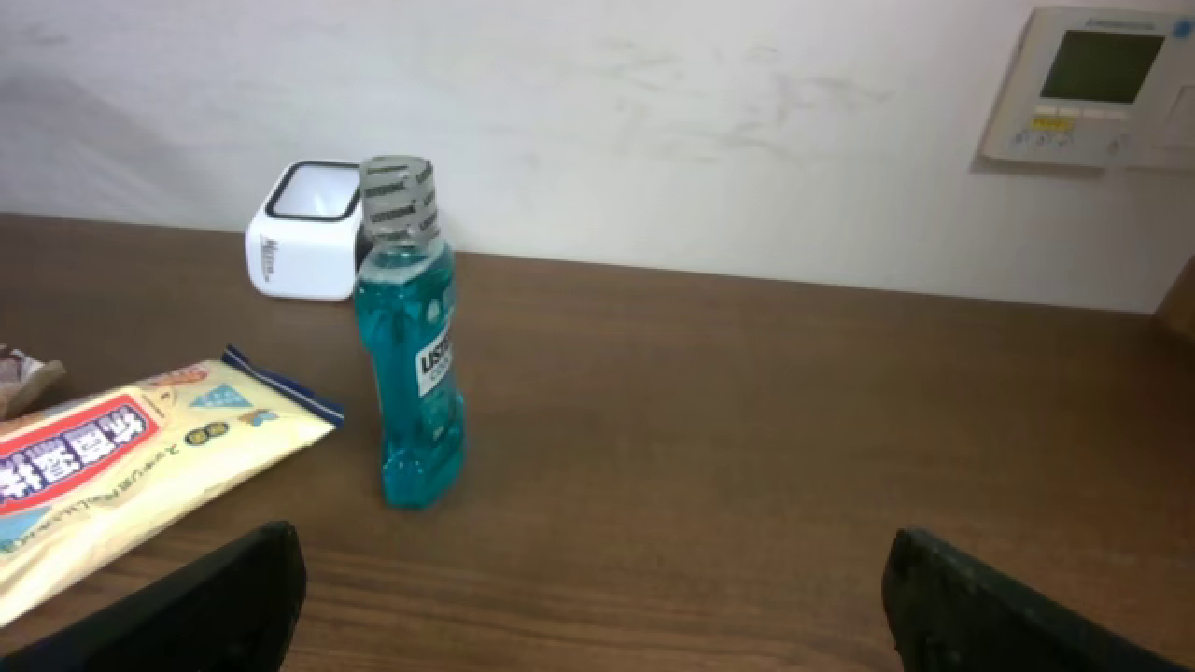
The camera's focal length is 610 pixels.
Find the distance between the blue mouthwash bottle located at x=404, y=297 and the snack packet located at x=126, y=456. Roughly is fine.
Roughly 16 cm in a straight line.
